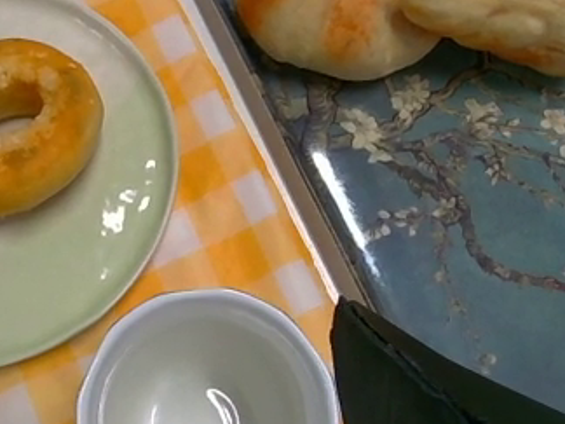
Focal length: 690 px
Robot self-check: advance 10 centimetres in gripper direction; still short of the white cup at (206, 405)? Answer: No
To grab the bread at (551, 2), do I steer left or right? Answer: Right, no doubt.
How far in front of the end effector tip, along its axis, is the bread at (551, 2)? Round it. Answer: About 20 centimetres.
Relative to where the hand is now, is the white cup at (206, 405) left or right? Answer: It's right for the white cup at (206, 405).
